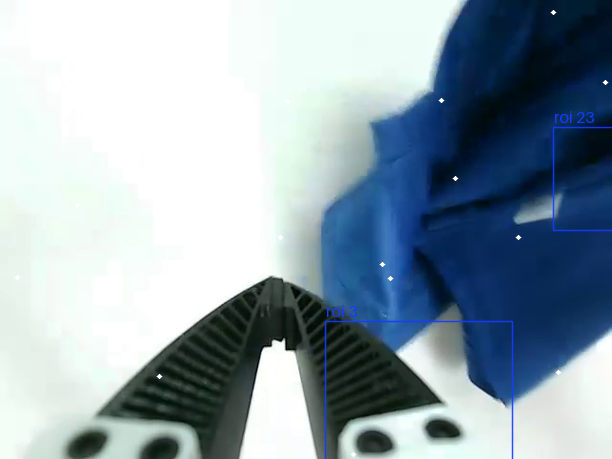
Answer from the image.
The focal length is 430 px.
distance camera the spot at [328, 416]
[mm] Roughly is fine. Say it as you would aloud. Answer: eighty-three millimetres
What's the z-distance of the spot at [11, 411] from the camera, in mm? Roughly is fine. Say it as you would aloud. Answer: two hundred fifty-seven millimetres
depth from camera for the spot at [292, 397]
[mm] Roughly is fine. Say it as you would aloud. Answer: two hundred forty-two millimetres
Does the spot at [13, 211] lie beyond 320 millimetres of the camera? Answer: no
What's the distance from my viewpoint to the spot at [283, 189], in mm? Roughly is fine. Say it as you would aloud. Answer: two hundred twenty-eight millimetres
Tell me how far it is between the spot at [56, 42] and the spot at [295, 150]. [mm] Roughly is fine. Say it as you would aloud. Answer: one hundred thirty-nine millimetres
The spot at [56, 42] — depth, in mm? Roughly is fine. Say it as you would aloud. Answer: two hundred thirty millimetres
